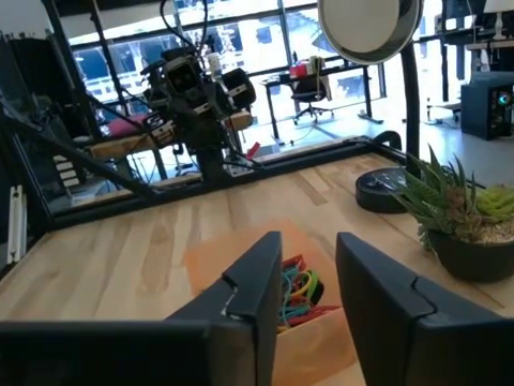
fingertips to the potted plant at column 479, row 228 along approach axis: 20.1 cm
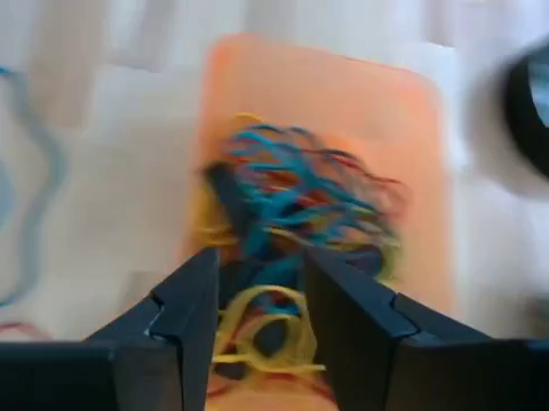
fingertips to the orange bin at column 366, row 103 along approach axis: 18.2 cm
